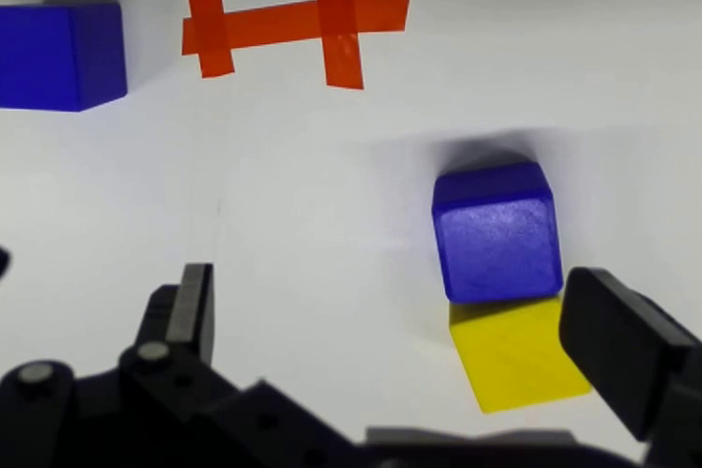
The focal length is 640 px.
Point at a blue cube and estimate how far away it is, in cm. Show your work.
Pixel: (55, 45)
Edges: (54, 6), (55, 110)
Span in pixels = sqrt((55 - 54)**2 + (110 - 6)**2) = 104 px
Actual span ~ 4.9 cm
Depth = focal length * actual span / span in pixels = 640 * 4.9 / 104 = 30.2 cm
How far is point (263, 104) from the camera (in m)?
0.339
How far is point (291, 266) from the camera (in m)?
0.365
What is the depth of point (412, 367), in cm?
36.3
